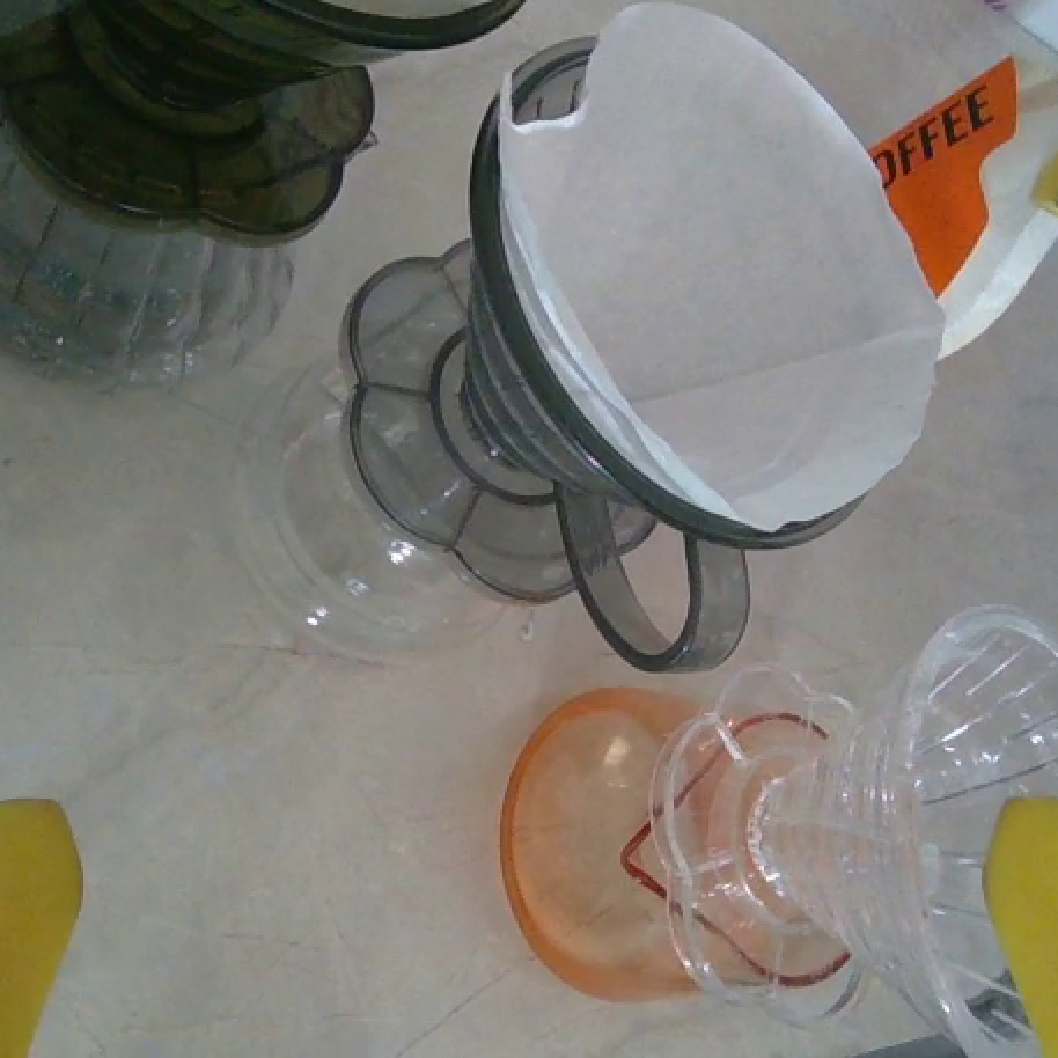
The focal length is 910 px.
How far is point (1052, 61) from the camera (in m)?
0.77
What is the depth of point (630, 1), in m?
0.47
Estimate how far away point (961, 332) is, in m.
0.50
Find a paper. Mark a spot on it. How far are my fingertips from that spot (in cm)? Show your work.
Where the fingertips would meet: pixel (531, 849), depth ≈ 9.3 cm
Paper: pixel (730, 304), depth ≈ 20.3 cm
Forward = object depth − fingertip depth = 20.3 − 9.3 = 11.0 cm
Right of the fingertips ≈ 4.5 cm
Down from the fingertips ≈ -8.0 cm
Straight-line distance = √(forward² + right² + down²) = √(11.0² + 4.5² + (-8.0)²) = 14.3 cm
